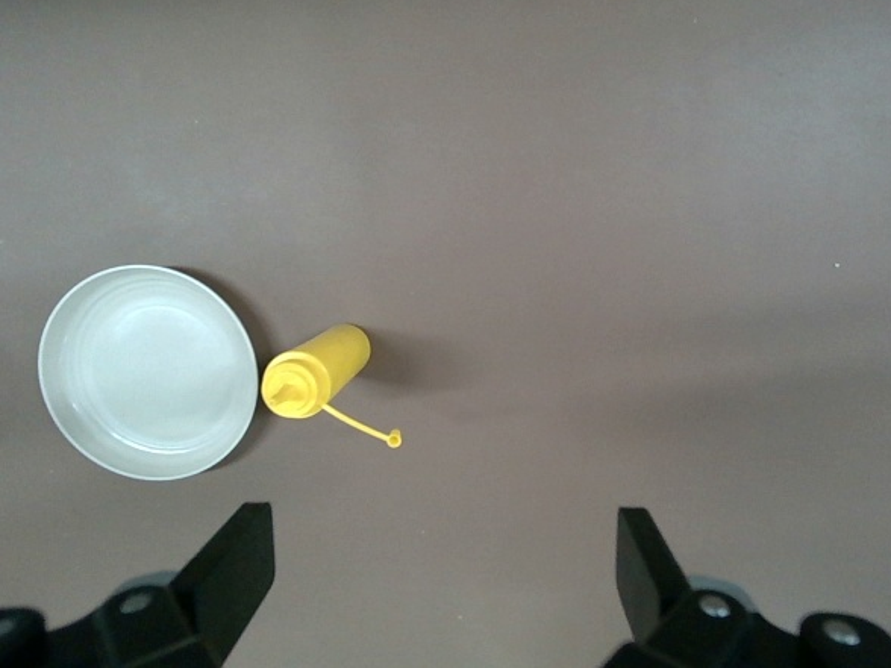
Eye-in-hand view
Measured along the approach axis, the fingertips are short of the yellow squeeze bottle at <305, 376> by 23.6 cm.
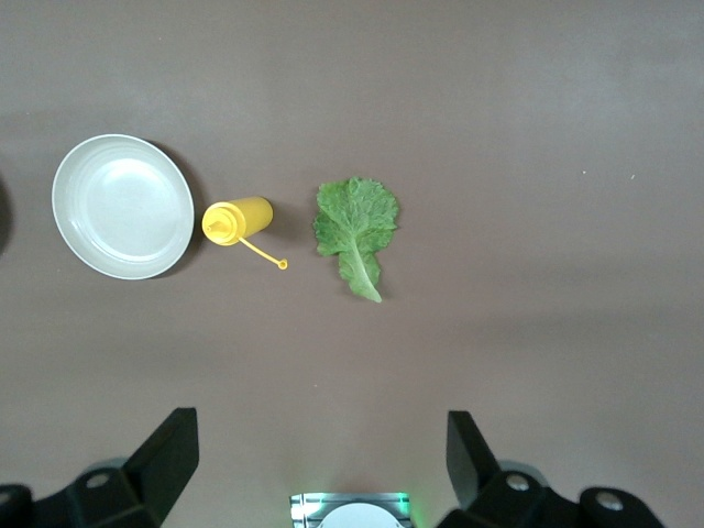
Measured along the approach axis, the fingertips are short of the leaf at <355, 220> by 42.1 cm.
